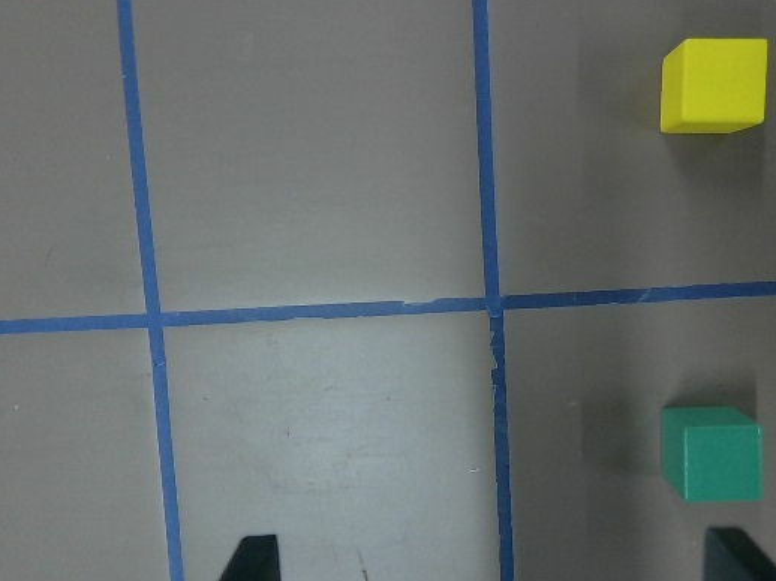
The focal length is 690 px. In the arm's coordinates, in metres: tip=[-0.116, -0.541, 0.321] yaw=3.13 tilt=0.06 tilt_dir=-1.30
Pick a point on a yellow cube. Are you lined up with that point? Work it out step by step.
Yellow cube: at (716, 86)
Spot straight below the gripper: (463, 355)
Error right in the picture ≈ 0.156 m
Error up in the picture ≈ 0.168 m
Picture right, in the arm's axes = (cos(yaw), sin(yaw)) = (cos(3.13), sin(3.13)) = (-1.000, 0.012)
Picture up, in the arm's axes = (-sin(yaw), cos(yaw)) = (-0.012, -1.000)
Move = error right × picture right + error up × picture up = 0.156 × (-1.000, 0.012) + 0.168 × (-0.012, -1.000) = (-0.158, -0.166) m
Target = tip + move = (-0.116, -0.541) + (-0.158, -0.166) = (-0.274, -0.707) m
Length of the move = √((-0.158)² + (-0.166)²) = 0.229 m
Lined up (within 0.02 m)? 0.229 ≥ 0.02, so no
